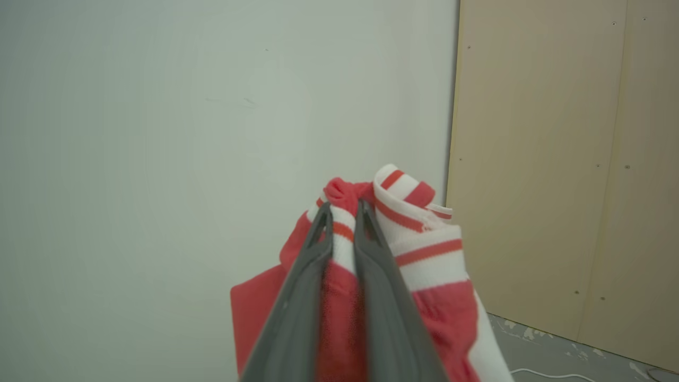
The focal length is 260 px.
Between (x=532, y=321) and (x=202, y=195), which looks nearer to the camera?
(x=202, y=195)

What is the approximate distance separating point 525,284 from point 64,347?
1.105 m

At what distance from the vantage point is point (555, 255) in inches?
29.48

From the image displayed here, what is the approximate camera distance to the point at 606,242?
66.8 centimetres

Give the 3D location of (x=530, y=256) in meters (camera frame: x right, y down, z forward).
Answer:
(0.599, 0.173, 0.793)

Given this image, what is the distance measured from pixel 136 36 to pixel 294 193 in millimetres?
343

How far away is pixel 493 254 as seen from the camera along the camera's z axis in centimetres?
86.8

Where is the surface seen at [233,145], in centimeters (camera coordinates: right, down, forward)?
(-19.0, -9.9, 45.1)

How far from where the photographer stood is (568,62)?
0.644 meters

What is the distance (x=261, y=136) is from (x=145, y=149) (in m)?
0.183

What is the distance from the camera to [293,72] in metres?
0.494

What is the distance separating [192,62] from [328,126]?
0.272 meters

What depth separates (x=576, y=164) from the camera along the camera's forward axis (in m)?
0.685

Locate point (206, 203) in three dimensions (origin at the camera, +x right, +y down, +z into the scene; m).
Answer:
(-0.236, 0.003, 0.446)

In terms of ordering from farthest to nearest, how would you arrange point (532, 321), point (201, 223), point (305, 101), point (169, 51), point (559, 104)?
point (532, 321) > point (559, 104) > point (305, 101) > point (201, 223) > point (169, 51)

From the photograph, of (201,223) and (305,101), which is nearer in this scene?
(201,223)

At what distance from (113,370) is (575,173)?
1.106m

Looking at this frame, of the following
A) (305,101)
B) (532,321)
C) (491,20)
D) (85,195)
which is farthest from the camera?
(532,321)

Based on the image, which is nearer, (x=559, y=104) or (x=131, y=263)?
(x=131, y=263)

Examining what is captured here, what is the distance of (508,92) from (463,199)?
0.354 metres

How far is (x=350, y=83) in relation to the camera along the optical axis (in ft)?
1.903

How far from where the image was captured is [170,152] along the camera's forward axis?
396mm

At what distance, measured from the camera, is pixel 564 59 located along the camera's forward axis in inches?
25.39
